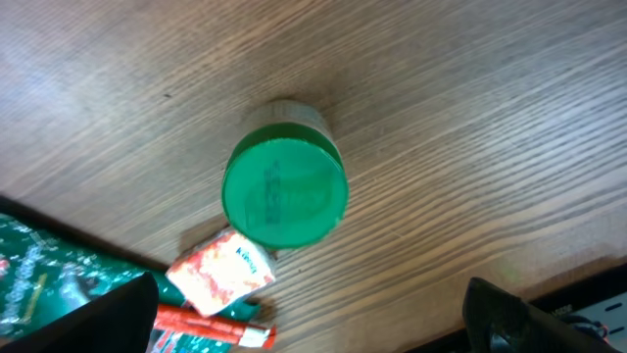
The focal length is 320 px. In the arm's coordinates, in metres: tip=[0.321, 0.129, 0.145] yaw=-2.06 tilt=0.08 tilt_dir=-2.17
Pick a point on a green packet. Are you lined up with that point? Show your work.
Green packet: at (57, 274)
Spot straight below the gripper: (299, 184)
Gap right in the picture ≈ -0.198 m
Gap up in the picture ≈ -0.113 m
Picture right, in the arm's axes = (cos(yaw), sin(yaw)) = (cos(-2.06), sin(-2.06)) = (-0.470, -0.883)
Picture up, in the arm's axes = (-sin(yaw), cos(yaw)) = (0.883, -0.470)
Move = gap right * picture right + gap up * picture up = -0.198 * (-0.470, -0.883) + (-0.113) * (0.883, -0.470) = (-0.007, 0.228) m
Goal = tip + move = (0.321, 0.129) + (-0.007, 0.228) = (0.314, 0.357) m
Length of the move = sqrt((-0.007)^2 + 0.228^2) = 0.228 m
Lined up (within 0.02 m)? 0.228 >= 0.02, so no
